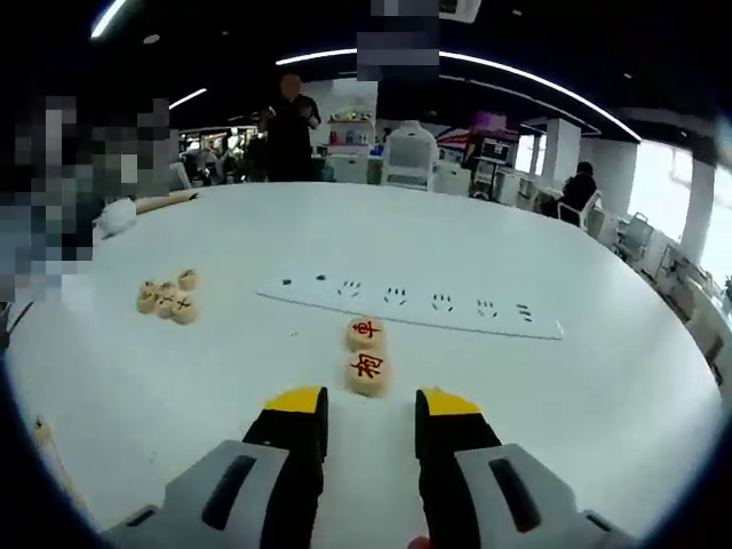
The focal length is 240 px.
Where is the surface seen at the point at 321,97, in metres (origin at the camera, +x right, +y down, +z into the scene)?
(-0.856, -3.257, 3.419)

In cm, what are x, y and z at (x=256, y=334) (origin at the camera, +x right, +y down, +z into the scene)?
(-8.5, 4.2, 16.6)

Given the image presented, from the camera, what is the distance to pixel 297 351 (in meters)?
0.156

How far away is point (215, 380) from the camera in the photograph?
0.125 metres

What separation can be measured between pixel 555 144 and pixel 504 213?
555.7cm

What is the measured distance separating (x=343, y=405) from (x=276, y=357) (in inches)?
2.29

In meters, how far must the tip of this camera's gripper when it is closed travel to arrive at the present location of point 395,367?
0.022

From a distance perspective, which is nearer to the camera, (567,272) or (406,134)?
(567,272)

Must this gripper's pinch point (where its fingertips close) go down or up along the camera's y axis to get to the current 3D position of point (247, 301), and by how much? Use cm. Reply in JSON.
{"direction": "up", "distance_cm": 3.5}

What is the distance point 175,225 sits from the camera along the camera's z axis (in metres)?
0.403

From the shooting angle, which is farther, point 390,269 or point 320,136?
point 320,136

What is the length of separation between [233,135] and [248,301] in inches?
204.38

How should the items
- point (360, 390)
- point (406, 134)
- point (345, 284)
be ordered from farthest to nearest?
point (406, 134) > point (345, 284) > point (360, 390)

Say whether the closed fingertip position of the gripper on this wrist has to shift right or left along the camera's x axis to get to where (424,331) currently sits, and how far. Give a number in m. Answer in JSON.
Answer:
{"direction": "right", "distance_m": 0.031}

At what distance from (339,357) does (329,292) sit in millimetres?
77

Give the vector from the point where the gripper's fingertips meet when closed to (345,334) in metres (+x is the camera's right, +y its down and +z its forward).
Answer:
(-0.028, -0.015, 0.046)

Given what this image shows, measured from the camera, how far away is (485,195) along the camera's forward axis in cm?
400.3

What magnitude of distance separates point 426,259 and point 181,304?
10.60 inches

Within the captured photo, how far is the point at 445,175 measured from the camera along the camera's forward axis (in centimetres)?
246.2

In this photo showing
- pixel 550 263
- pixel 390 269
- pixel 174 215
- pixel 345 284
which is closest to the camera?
pixel 345 284

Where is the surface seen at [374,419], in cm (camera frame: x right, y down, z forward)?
(0.3, 7.6, 11.6)

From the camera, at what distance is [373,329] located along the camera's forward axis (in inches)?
6.39

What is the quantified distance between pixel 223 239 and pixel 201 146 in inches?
206.60

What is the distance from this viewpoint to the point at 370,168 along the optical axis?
274.8 centimetres

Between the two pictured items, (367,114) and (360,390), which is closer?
(360,390)

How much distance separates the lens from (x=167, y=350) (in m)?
0.136

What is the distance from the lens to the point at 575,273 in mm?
280
